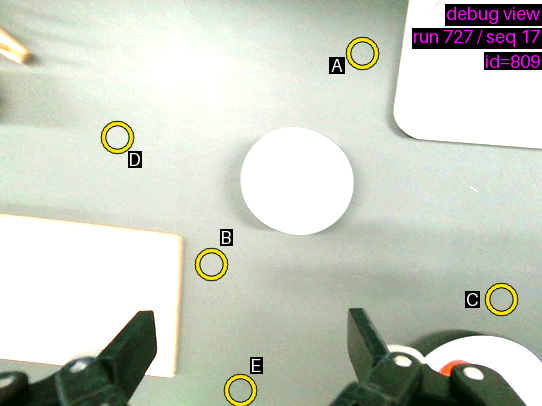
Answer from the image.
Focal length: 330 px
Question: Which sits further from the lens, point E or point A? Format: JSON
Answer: {"answer": "point E"}

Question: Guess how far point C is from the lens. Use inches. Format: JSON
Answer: {"answer_in": 19.9}

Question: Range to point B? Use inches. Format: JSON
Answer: {"answer_in": 19.9}

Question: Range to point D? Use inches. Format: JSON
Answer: {"answer_in": 18.5}

